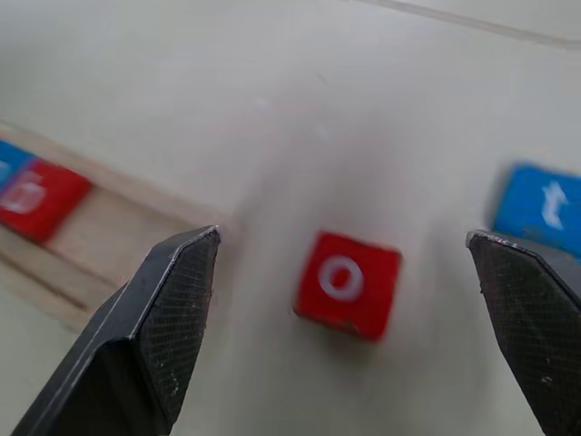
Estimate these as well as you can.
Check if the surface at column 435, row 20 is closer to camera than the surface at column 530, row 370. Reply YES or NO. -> NO
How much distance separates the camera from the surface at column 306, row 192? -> approx. 13.9 cm
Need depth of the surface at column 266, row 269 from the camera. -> approx. 12.4 cm
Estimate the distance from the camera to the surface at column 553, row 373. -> approx. 6.6 cm
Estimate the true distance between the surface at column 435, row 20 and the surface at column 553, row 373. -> approx. 18.1 cm
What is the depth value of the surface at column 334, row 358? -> approx. 10.8 cm
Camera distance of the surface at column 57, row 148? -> approx. 16.0 cm
